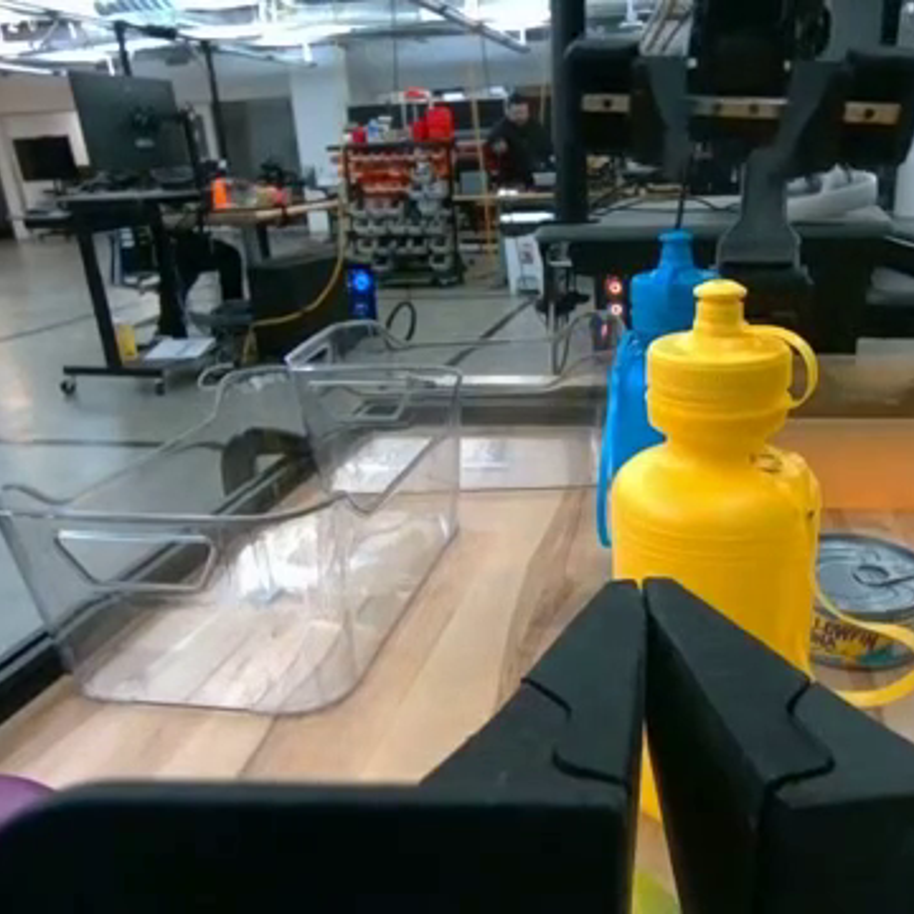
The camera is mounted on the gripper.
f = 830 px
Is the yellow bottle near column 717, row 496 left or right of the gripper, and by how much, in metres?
It comes to 0.036 m right.
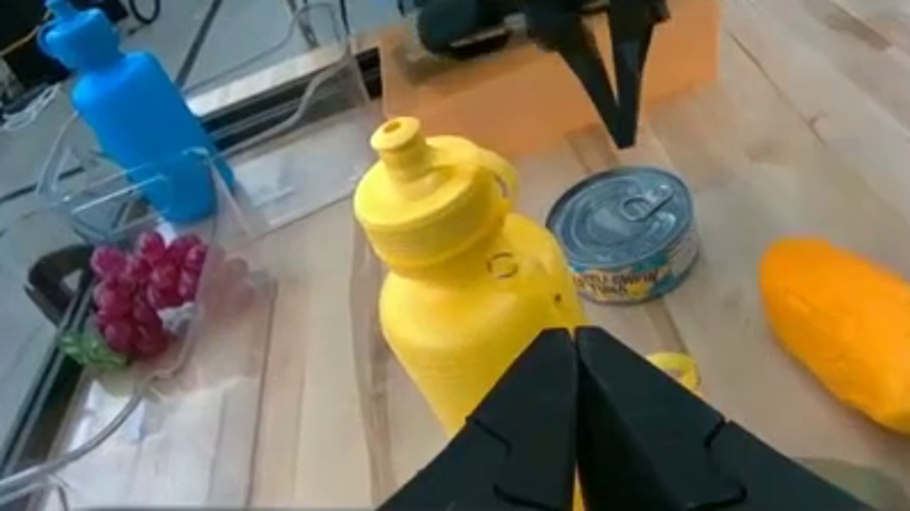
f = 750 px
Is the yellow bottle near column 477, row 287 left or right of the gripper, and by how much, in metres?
It comes to 0.020 m left.
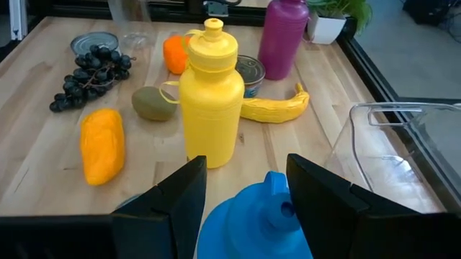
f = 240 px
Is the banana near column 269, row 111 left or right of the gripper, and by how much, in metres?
It comes to 0.054 m right.
